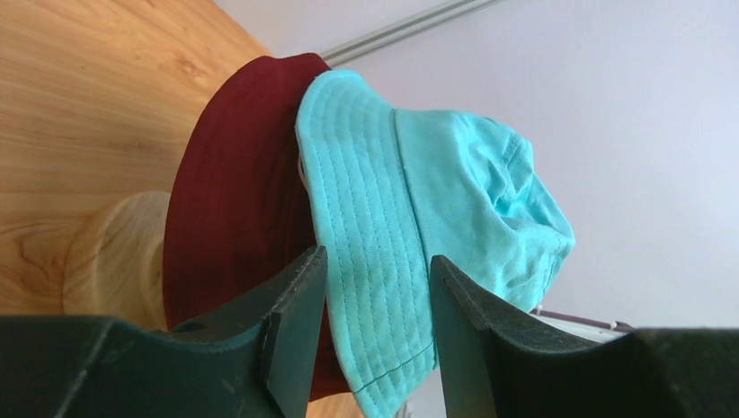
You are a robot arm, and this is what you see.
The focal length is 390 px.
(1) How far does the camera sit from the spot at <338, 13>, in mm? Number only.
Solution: 721
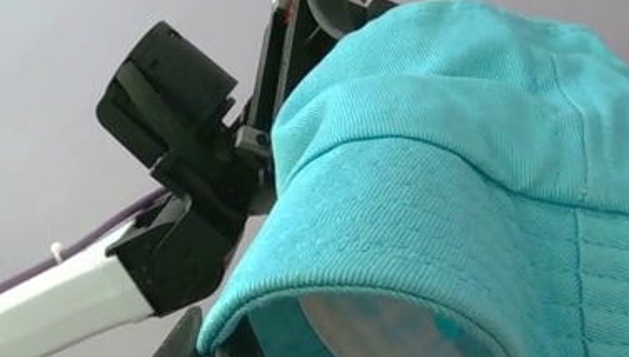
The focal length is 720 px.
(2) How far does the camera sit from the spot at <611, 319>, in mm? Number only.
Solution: 141
